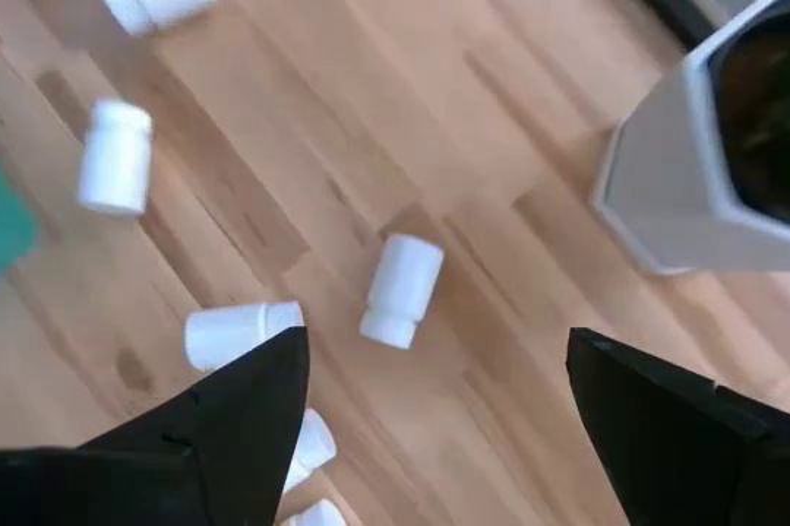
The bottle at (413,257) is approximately 0.04m in width.
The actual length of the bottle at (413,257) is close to 0.07m.
